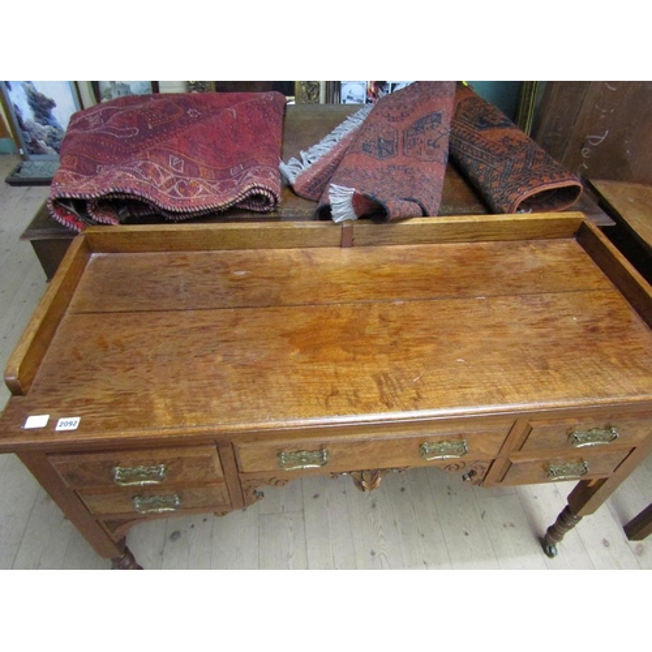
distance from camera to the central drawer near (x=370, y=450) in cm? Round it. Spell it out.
one hundred twenty centimetres
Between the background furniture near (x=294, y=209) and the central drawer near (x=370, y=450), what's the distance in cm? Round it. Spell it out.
sixty-one centimetres
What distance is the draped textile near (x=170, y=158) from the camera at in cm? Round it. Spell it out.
one hundred forty-four centimetres
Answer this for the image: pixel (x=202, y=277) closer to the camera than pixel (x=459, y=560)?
yes
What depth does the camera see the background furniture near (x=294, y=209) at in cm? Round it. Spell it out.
one hundred forty-nine centimetres
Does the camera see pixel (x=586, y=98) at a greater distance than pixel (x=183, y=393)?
yes
